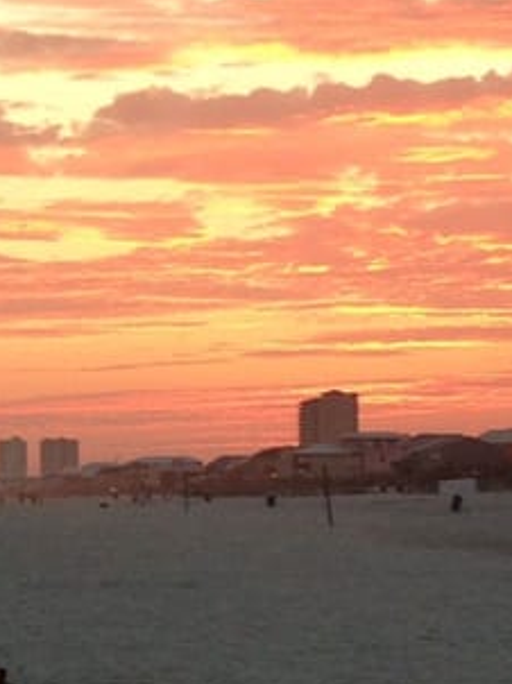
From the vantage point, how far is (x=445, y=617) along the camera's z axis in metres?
28.9

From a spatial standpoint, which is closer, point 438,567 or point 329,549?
point 438,567

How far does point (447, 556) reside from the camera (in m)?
54.4

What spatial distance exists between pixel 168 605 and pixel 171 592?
15.3 ft

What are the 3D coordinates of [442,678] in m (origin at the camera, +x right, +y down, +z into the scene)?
(1.77, 3.19, 20.10)

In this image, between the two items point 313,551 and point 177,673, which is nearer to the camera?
point 177,673

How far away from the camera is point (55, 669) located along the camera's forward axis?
21.9 meters

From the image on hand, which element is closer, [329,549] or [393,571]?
[393,571]

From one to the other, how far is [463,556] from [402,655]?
1251 inches

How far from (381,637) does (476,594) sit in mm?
9573

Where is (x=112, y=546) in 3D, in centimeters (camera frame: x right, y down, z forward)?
(-489, 699, 7277)

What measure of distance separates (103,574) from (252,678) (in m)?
27.6

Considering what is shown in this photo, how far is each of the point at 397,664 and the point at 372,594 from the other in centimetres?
1401

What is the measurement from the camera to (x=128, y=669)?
2158 cm

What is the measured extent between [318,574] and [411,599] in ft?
36.8

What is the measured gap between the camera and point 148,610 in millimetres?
32197

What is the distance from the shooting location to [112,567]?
5231 cm

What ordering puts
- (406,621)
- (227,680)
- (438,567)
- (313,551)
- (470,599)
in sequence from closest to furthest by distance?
(227,680)
(406,621)
(470,599)
(438,567)
(313,551)

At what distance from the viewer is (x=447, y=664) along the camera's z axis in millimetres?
21520

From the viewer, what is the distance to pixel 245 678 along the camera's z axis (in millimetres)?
20298

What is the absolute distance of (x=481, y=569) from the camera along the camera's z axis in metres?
45.1

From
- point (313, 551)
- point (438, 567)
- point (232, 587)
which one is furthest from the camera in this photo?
point (313, 551)

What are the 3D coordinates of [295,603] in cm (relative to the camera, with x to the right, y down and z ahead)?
(62, 407, 3310)
